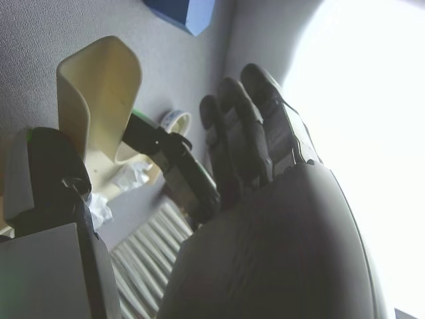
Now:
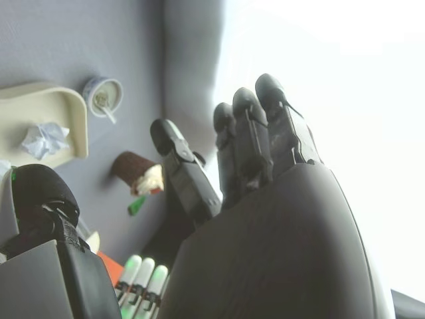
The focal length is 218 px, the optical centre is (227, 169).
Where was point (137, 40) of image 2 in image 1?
[204, 76]
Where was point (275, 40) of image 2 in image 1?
[333, 80]
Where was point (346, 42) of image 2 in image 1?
[405, 86]
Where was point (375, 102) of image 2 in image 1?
out of view
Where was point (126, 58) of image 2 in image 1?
[194, 92]
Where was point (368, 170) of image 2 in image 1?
[411, 201]
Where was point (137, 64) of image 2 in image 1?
[200, 96]
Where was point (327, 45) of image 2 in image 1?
[385, 87]
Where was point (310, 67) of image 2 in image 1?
[365, 105]
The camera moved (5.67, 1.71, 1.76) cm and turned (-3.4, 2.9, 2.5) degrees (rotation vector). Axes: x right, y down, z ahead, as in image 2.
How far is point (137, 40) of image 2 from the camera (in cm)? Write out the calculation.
Same point in image 1: (204, 76)
Lens distortion: small
Corrected for the turn = (204, 76) rotated by (3.4, -2.9, -2.5) degrees = (187, 61)
Shift in x = 187 - 137 = 50 px
Pixels from centre = 187 - 227 = -40 px
Depth = (focal length * move right - pixels from centre * move ahead) / shift = (218 * 5.67 - (-40) * 1.76) / 50 = (1236.06 - (-70.4)) / 50 = 1306.46 / 50 = 26.1 cm
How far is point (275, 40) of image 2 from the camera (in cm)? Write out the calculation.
Same point in image 1: (333, 80)
Lens distortion: small
Corrected for the turn = (333, 80) rotated by (3.4, -2.9, -2.5) degrees = (318, 62)
Shift in x = 318 - 275 = 43 px
Pixels from centre = 318 - 227 = 91 px
Depth = (focal length * move right - pixels from centre * move ahead) / shift = (218 * 5.67 - 91 * 1.76) / 43 = (1236.06 - 160.16) / 43 = 1075.9 / 43 = 25.0 cm
